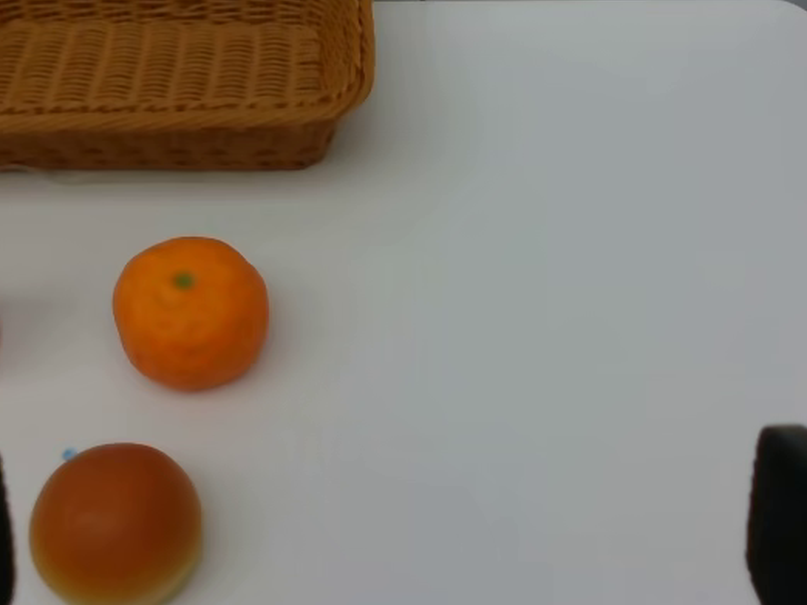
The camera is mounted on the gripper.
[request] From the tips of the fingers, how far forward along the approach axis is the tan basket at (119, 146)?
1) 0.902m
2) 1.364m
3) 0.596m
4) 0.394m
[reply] 4) 0.394m
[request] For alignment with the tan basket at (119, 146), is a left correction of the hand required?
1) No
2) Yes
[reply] 2) Yes
